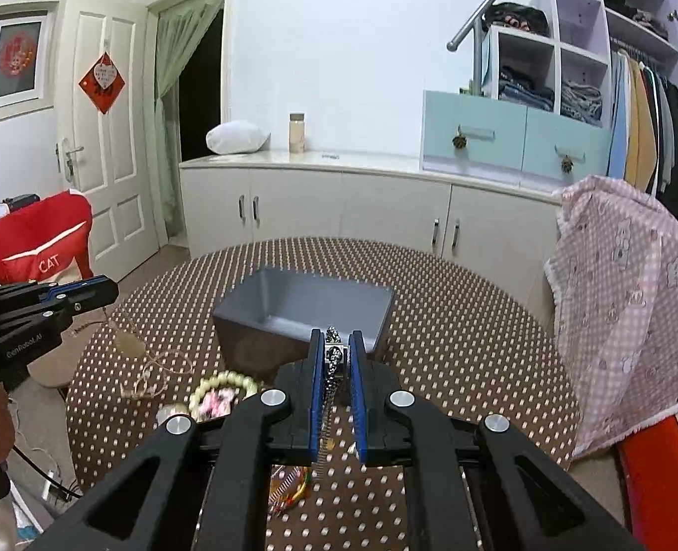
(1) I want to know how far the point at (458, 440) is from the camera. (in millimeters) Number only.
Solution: 63
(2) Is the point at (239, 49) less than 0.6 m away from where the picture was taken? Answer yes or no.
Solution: no
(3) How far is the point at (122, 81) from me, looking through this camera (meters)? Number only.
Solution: 1.337
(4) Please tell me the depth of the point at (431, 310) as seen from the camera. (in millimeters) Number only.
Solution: 372
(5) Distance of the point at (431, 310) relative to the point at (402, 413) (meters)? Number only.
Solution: 0.319
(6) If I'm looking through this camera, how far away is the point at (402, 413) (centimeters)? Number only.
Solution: 6.9
